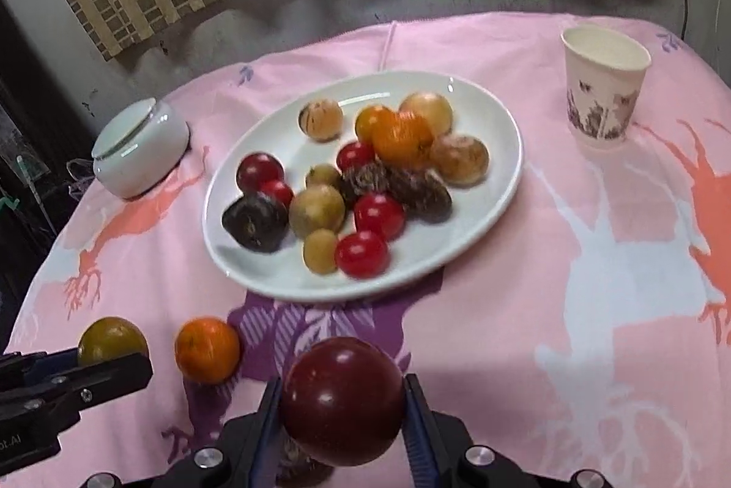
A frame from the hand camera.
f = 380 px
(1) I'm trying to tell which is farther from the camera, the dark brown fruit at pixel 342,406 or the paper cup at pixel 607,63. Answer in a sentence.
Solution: Of the dark brown fruit at pixel 342,406 and the paper cup at pixel 607,63, the one with the larger depth is the paper cup.
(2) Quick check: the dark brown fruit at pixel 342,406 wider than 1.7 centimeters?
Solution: yes
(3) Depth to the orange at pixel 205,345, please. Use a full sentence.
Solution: The distance from the camera to the orange at pixel 205,345 comes out to 22.3 centimeters.
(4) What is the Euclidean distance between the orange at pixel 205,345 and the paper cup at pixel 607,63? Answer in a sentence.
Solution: From the orange at pixel 205,345 to the paper cup at pixel 607,63 it is 32.1 centimeters.
